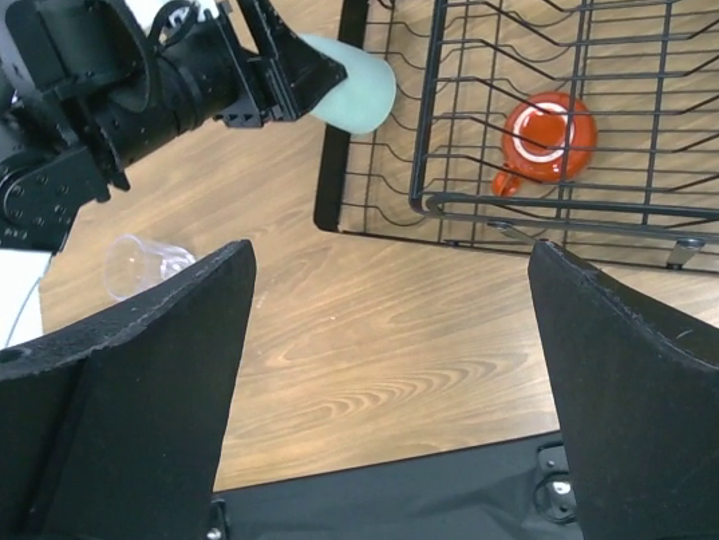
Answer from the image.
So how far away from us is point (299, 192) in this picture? 65.6 centimeters.
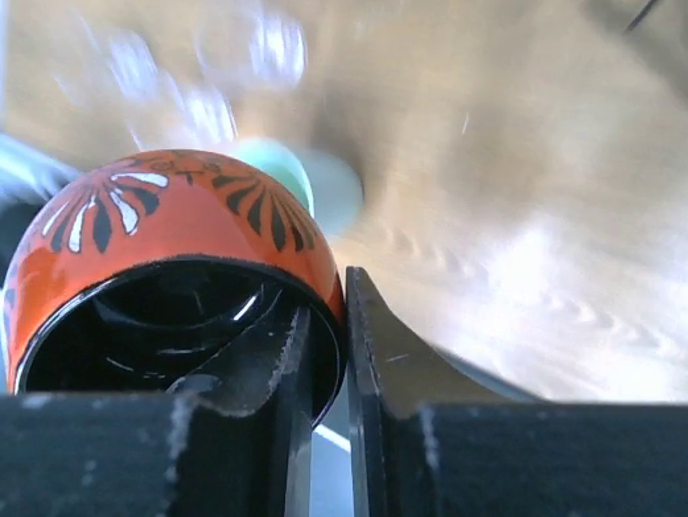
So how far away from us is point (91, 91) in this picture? 59.7 centimeters.
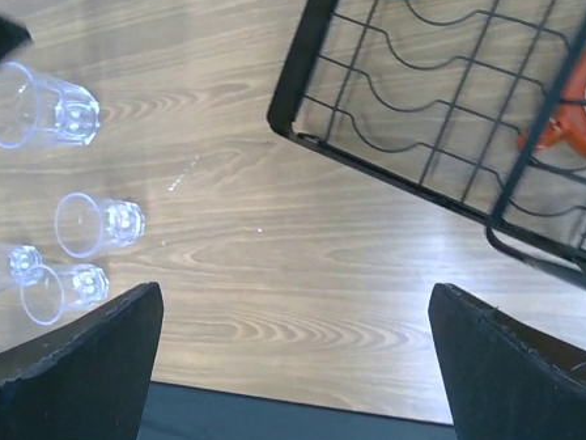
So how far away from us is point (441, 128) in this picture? 41.5 centimeters.
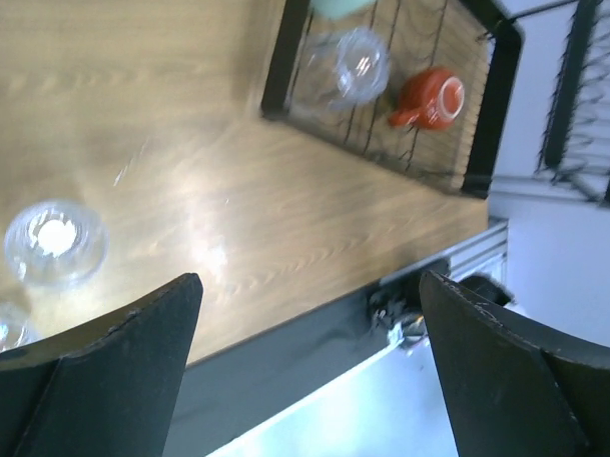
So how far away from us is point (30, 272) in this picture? 33.9 centimeters.
